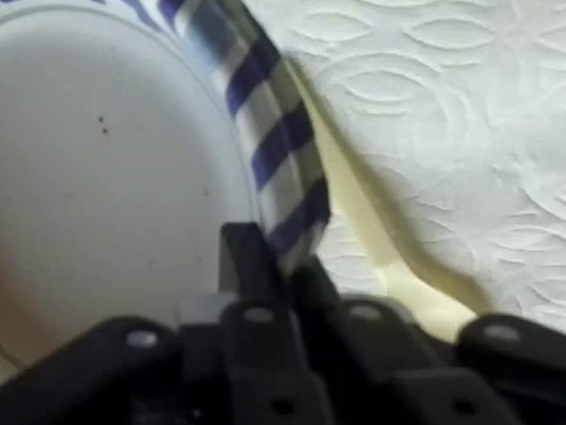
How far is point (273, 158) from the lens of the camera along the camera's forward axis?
0.151 metres

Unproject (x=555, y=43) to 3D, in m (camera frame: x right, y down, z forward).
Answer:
(0.080, -0.051, 0.273)

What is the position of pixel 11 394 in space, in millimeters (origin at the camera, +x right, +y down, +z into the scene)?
(-35, 24, 104)

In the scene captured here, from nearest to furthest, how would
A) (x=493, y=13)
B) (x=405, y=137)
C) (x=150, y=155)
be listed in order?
1. (x=150, y=155)
2. (x=493, y=13)
3. (x=405, y=137)

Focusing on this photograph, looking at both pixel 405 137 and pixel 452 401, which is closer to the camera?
pixel 452 401

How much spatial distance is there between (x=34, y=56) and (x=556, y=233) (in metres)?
0.200

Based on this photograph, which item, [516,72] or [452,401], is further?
[516,72]

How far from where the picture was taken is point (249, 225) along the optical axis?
0.165m

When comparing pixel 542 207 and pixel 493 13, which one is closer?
pixel 493 13

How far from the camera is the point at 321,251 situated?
0.320m

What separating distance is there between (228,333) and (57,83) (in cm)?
8.3

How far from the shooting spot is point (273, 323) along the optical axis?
0.127m

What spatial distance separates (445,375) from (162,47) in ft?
0.299

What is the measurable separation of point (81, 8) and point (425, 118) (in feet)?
0.490

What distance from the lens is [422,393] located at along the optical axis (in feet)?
0.348

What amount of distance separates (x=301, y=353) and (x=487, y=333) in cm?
2.8

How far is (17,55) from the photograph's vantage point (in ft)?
0.584

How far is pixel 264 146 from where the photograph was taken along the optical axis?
151mm

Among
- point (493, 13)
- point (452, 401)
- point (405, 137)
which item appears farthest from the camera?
point (405, 137)

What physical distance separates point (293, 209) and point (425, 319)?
0.183 m

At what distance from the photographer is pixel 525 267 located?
31.7cm

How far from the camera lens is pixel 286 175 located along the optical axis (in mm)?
151

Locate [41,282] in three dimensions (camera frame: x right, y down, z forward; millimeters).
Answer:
(-58, 17, 195)
